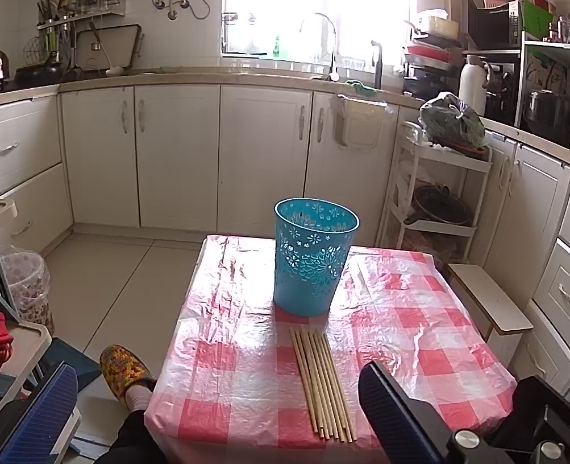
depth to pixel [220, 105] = 1.36 metres.
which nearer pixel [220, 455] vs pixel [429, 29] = Pixel [220, 455].
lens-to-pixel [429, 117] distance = 1.21 metres.
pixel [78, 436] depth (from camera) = 0.65 metres.
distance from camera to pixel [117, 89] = 1.29 metres.
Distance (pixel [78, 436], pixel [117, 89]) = 1.32 metres.
